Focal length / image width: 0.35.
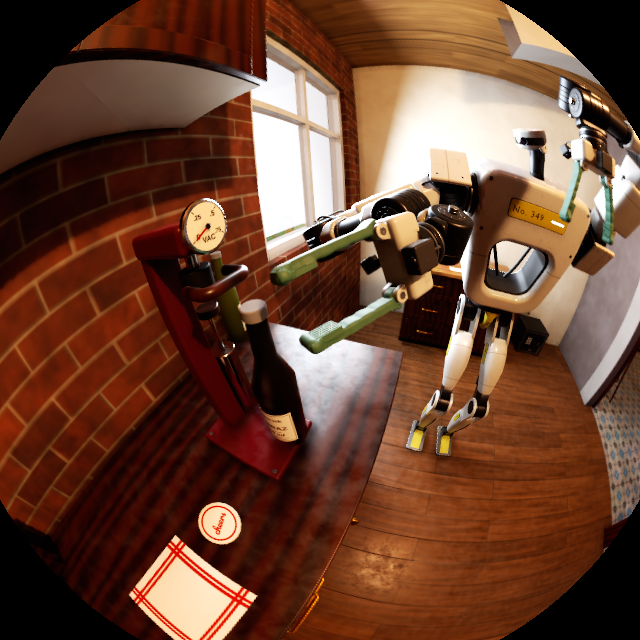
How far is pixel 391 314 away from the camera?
2.439 metres

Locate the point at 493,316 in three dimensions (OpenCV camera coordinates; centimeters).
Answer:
(69.6, -1.4, 69.7)

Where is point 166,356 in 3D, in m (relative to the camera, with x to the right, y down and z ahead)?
(-0.447, 0.106, 0.531)

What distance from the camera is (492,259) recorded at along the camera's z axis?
65.97 inches

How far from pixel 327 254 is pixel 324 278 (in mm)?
1331

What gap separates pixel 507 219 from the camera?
0.404 metres

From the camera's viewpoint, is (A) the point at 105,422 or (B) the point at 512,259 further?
(B) the point at 512,259

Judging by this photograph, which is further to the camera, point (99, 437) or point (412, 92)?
point (412, 92)

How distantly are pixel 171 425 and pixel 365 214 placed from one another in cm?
67.0

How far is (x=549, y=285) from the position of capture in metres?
0.452

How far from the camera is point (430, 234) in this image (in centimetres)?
22.9

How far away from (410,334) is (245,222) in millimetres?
1671

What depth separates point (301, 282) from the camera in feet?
3.996

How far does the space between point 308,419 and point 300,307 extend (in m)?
0.845

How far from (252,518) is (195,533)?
132mm

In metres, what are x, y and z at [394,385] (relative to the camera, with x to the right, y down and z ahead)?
(0.197, 0.173, 0.545)

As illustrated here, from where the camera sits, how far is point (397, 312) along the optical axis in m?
2.466

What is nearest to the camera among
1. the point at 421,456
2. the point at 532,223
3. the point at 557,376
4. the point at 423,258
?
the point at 423,258

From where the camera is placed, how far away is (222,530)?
0.250 metres

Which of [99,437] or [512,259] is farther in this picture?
[512,259]

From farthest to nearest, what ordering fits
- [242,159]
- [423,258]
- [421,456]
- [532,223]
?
1. [421,456]
2. [242,159]
3. [532,223]
4. [423,258]

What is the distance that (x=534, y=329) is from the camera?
59.64 inches

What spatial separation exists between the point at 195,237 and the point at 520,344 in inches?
106.01
